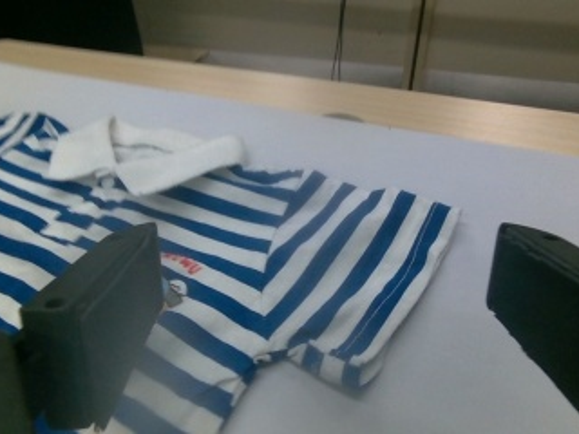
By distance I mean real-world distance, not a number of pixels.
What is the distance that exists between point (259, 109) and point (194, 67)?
167mm

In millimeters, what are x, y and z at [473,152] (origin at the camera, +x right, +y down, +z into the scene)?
(118, -41, 252)

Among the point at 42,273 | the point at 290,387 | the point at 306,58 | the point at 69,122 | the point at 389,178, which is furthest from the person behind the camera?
the point at 306,58

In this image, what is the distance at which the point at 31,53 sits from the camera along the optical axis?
508mm

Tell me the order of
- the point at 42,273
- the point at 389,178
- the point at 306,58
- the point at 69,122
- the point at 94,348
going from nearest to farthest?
1. the point at 94,348
2. the point at 42,273
3. the point at 389,178
4. the point at 69,122
5. the point at 306,58

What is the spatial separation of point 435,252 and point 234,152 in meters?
0.13

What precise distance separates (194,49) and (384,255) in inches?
61.01

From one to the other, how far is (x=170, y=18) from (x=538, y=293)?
166.2 centimetres

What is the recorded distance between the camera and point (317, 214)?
21.8cm

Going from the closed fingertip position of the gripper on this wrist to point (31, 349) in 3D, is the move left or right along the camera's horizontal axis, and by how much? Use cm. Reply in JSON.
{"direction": "left", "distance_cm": 4.9}

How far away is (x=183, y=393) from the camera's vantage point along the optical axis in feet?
0.49

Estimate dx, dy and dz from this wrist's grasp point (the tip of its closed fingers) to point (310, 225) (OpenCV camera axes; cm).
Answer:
(0.2, -0.2, 9.9)

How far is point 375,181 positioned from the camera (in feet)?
0.78

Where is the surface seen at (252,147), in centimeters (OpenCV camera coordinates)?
(-2.6, -4.8, 27.2)

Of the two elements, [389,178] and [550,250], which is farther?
[389,178]

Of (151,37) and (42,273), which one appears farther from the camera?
(151,37)

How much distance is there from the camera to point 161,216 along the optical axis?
22.4 centimetres

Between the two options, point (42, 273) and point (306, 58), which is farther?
point (306, 58)

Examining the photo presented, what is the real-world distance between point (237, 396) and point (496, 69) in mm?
1347

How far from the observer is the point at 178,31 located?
1.49 metres

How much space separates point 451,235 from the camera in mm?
201

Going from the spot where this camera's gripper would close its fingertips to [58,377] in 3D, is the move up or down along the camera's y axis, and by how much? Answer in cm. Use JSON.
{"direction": "down", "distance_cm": 1.9}

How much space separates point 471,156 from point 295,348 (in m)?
0.17

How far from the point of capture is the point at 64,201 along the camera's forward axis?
0.24 m

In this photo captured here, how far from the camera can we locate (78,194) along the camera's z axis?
24.2 centimetres

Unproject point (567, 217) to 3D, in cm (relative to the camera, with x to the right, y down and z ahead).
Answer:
(14.5, 0.0, 20.4)

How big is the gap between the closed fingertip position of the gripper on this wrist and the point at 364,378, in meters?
0.07
